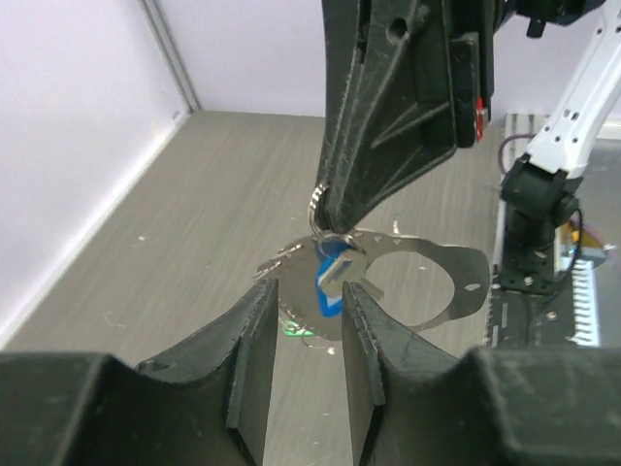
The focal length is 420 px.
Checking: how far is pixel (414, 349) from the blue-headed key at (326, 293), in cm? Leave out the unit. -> 10.2
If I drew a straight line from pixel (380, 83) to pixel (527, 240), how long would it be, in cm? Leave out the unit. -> 51.4
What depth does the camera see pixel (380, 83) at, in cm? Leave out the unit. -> 16.0
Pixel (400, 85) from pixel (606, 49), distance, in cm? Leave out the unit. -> 39.4
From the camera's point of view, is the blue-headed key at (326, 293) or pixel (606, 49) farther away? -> pixel (606, 49)
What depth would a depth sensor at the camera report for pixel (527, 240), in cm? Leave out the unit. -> 58.7
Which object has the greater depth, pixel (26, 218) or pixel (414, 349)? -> pixel (26, 218)
